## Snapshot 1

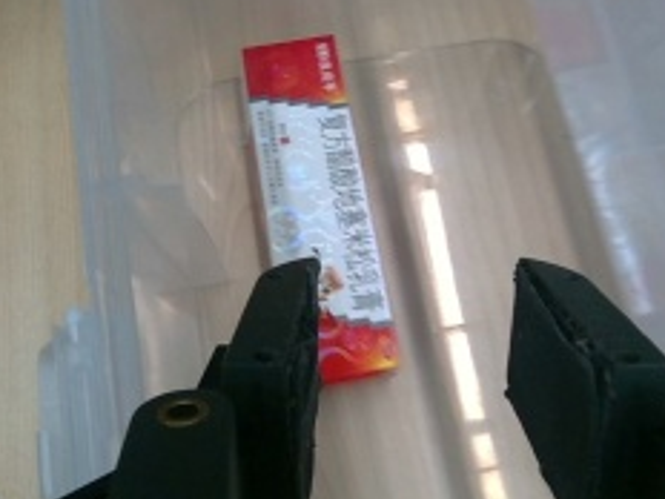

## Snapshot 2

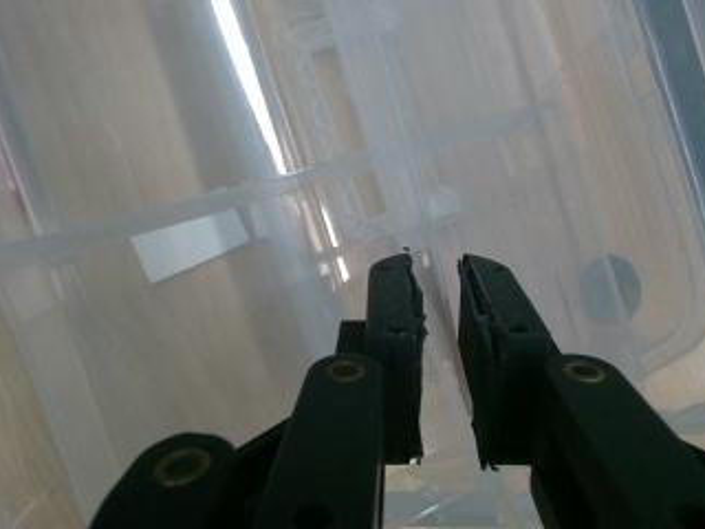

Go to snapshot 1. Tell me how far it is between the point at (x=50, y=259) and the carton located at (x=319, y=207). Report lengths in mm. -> 113 mm
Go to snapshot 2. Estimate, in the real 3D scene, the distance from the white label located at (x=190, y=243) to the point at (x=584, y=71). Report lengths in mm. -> 266 mm
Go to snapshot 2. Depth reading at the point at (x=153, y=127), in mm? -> 247 mm
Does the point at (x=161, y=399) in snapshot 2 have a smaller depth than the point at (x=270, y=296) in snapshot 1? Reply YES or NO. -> NO
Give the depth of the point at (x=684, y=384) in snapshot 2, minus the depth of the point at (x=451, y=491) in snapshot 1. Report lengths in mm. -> 73 mm
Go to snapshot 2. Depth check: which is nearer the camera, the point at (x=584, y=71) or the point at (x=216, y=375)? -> the point at (x=216, y=375)
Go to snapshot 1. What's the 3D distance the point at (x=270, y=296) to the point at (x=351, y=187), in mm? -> 141 mm
